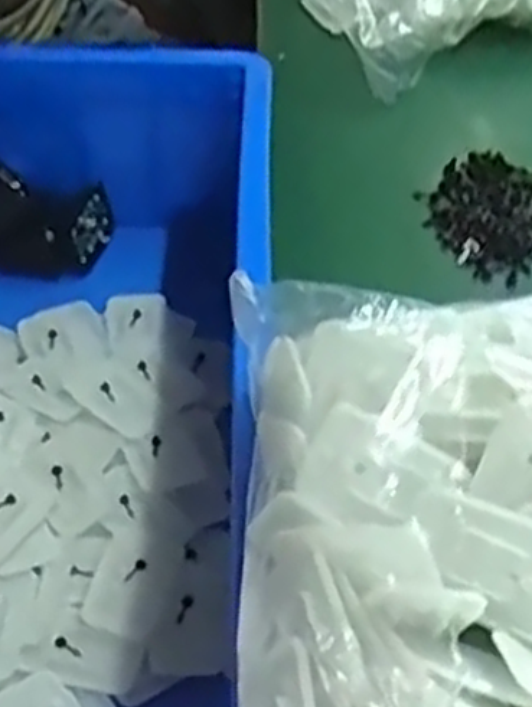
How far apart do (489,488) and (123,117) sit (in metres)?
0.451

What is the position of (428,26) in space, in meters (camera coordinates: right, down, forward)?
(0.104, -0.207, 0.695)

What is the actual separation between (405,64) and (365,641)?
45.1 cm

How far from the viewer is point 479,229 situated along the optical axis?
610mm

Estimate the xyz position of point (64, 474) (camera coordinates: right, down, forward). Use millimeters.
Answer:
(-122, 74, 602)

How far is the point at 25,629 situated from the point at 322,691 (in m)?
0.243

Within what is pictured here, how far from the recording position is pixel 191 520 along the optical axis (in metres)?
0.598

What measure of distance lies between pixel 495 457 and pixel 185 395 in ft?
0.990

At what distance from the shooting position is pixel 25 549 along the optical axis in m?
0.558

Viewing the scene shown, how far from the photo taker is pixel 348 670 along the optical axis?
0.354m

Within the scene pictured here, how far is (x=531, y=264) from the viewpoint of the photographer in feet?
1.946

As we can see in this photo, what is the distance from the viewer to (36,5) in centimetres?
86.1

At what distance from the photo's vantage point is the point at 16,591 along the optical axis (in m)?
0.545

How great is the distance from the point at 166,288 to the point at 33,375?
0.136 m

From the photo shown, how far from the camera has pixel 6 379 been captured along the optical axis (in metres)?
0.661

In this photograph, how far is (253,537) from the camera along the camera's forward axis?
411 mm

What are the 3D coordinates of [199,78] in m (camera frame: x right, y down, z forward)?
(-0.047, -0.187, 0.729)
